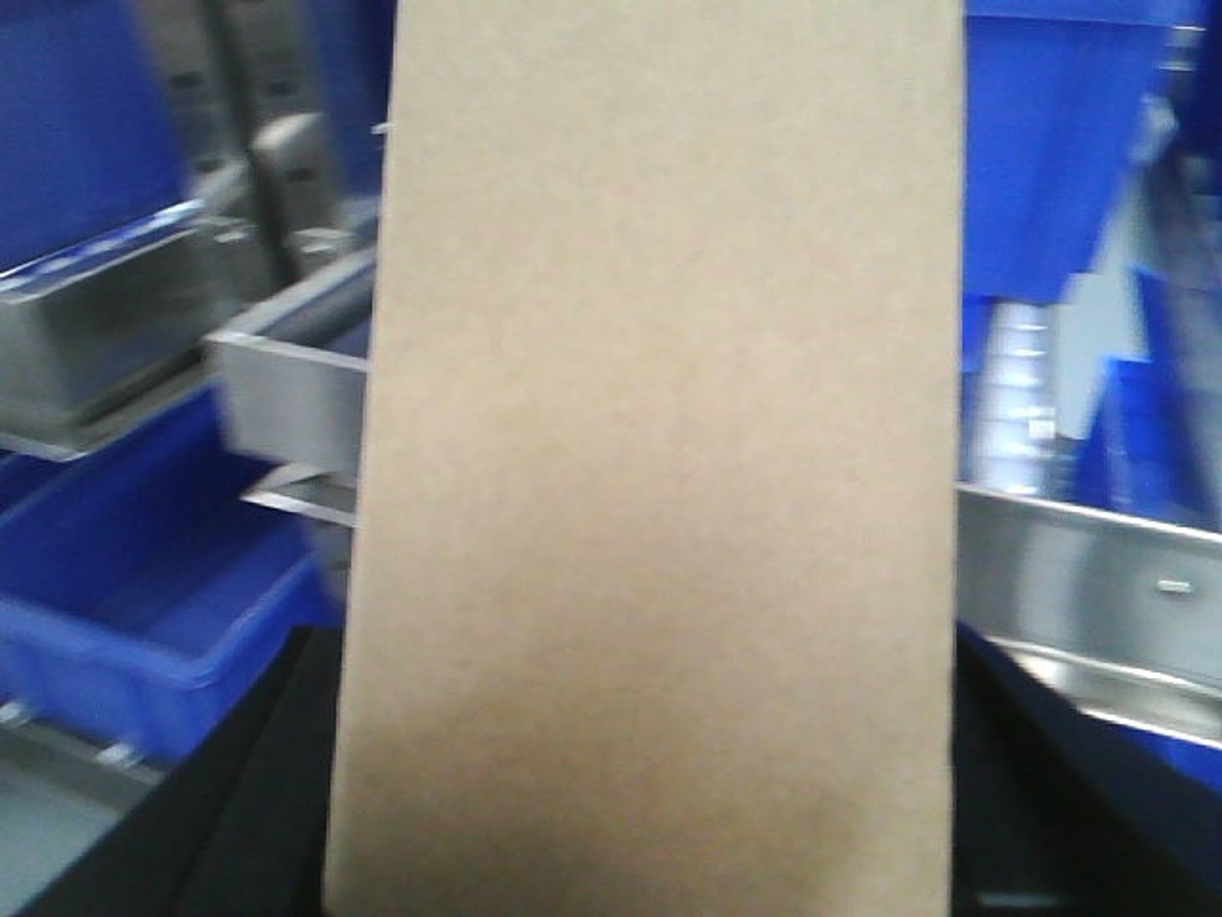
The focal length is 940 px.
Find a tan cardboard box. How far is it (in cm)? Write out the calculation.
Position in the image: (646, 667)
Endpoints: (367, 453), (951, 464)
Size in pixels = sqrt((951 - 367)^2 + (464 - 453)^2) = 584 px
Actual size ≈ 5.1 cm
Distance from the camera = focal length * actual size / size in pixels = 940 * 5.1 / 584 = 8.2 cm
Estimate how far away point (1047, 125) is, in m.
0.48
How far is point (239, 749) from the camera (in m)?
0.08
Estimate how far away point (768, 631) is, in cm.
8.0
